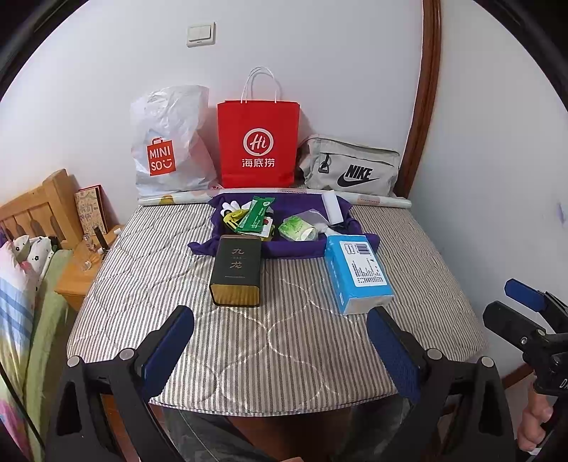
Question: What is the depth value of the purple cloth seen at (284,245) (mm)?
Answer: ~442 mm

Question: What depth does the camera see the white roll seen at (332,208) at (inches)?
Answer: ~19.8 in

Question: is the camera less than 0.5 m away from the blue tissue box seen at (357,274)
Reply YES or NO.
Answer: YES

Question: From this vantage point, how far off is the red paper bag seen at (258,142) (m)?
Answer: ~0.571 m

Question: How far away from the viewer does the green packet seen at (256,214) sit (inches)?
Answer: ~19.0 in

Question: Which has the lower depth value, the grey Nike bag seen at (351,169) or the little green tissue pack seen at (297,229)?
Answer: the little green tissue pack

